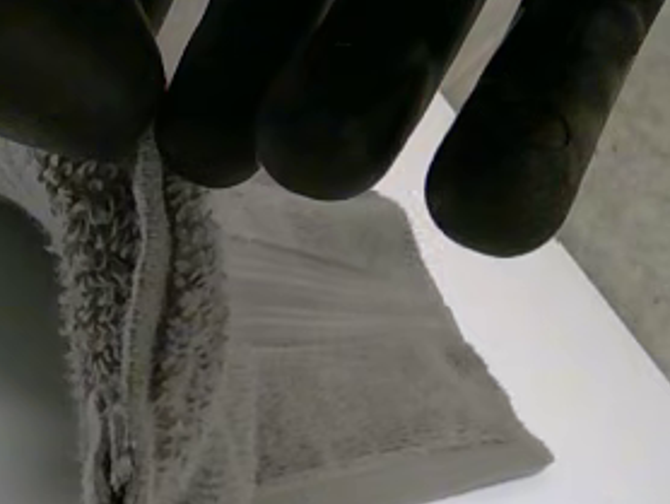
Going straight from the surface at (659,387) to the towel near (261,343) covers 34.3 centimeters.
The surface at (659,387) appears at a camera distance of 61.4 centimeters.
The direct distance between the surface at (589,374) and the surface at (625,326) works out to 10.2 centimeters.
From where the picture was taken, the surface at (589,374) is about 55.6 centimeters away.
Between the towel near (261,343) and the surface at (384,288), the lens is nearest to the towel near (261,343).
